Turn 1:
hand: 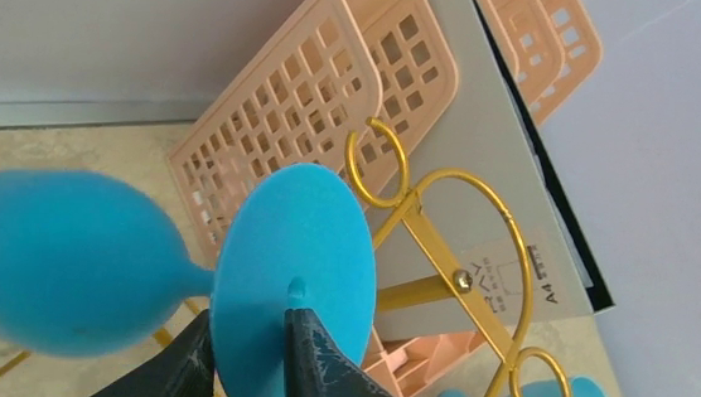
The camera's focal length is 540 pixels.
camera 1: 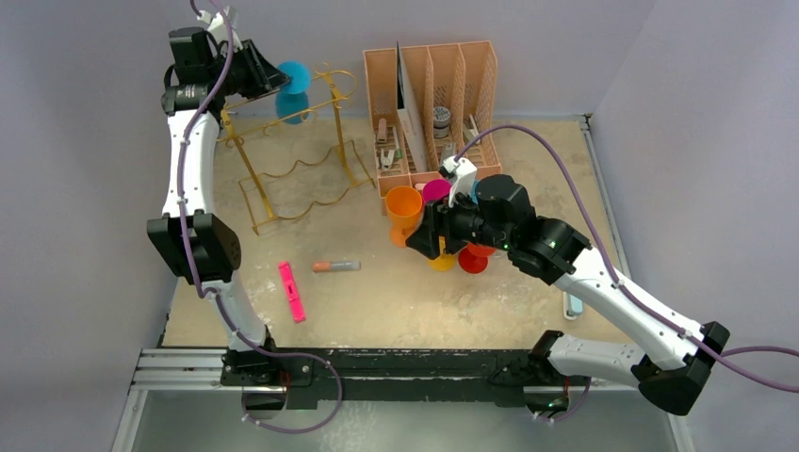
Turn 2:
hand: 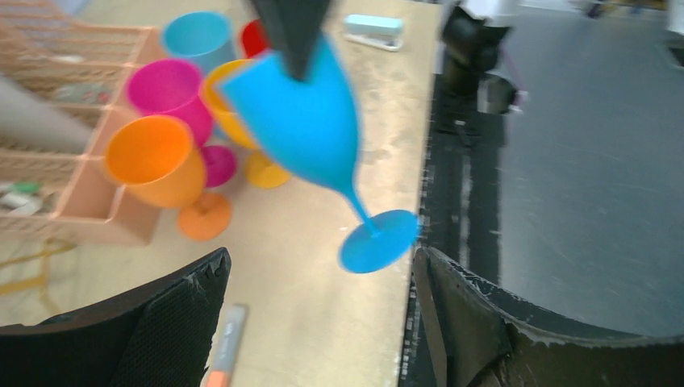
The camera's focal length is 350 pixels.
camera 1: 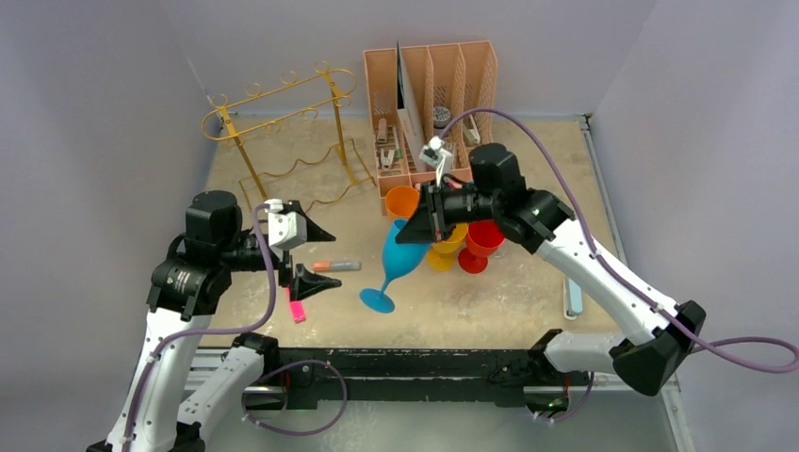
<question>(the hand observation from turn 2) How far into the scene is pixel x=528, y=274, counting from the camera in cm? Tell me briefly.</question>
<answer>It's 44.8 centimetres away.</answer>
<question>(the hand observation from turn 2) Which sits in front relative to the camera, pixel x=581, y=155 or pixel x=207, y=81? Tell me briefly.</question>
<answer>Pixel x=207, y=81, by the look of it.</answer>
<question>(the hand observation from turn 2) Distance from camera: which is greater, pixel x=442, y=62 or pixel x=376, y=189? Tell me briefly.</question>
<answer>Pixel x=442, y=62 is farther.</answer>
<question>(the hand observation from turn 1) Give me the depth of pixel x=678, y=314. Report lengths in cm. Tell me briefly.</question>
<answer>Estimated at 87.0 centimetres.</answer>
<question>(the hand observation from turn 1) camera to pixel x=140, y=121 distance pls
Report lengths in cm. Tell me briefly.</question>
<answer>Somewhere near 51.5 centimetres.</answer>
